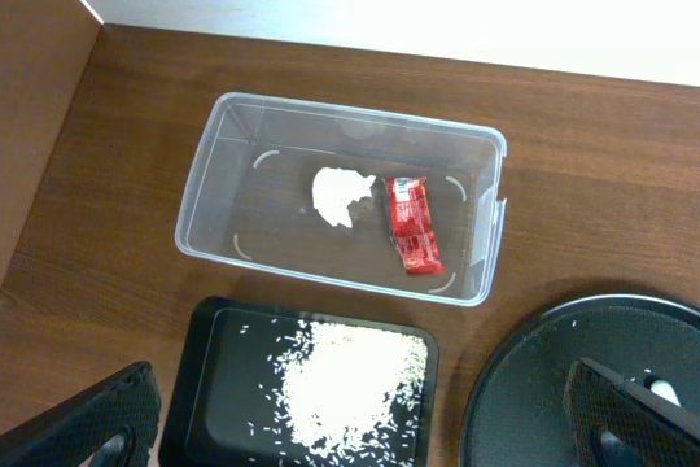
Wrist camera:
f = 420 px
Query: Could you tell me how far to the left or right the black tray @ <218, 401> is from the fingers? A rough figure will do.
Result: left: 166 millimetres
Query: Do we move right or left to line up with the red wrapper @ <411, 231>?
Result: right
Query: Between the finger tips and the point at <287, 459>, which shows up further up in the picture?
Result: the finger tips
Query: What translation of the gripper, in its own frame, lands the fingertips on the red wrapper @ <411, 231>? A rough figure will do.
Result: right: 53 millimetres, down: 145 millimetres and forward: 378 millimetres
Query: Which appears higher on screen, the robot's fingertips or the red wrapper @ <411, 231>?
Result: the red wrapper @ <411, 231>
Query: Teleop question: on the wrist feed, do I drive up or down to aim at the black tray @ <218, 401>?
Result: down
